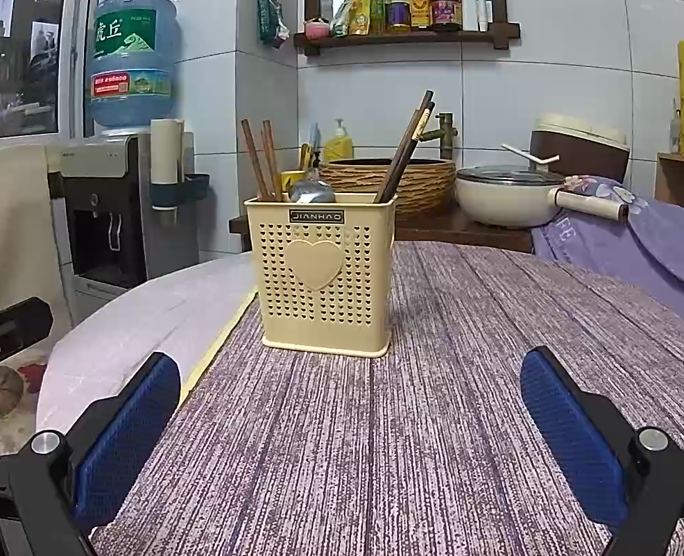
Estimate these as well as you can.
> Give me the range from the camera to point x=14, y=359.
55.3 centimetres.
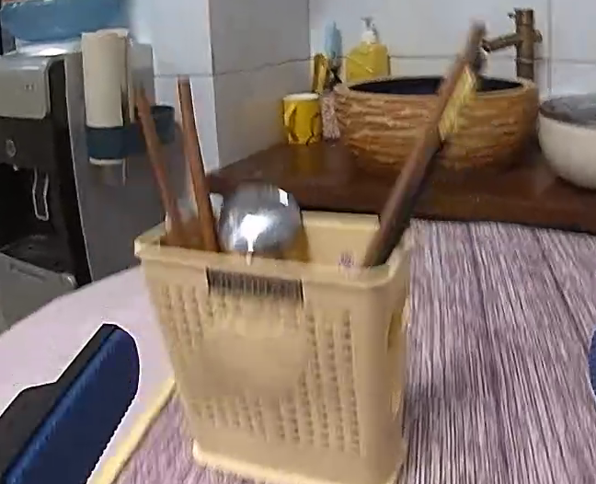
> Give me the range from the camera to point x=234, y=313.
28.4 centimetres.
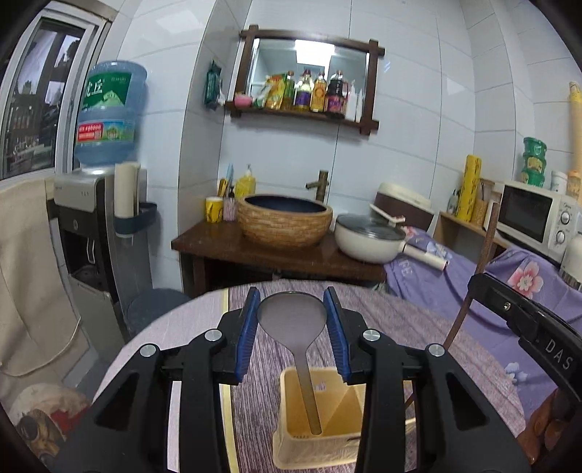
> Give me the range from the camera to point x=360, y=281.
75.8 centimetres.
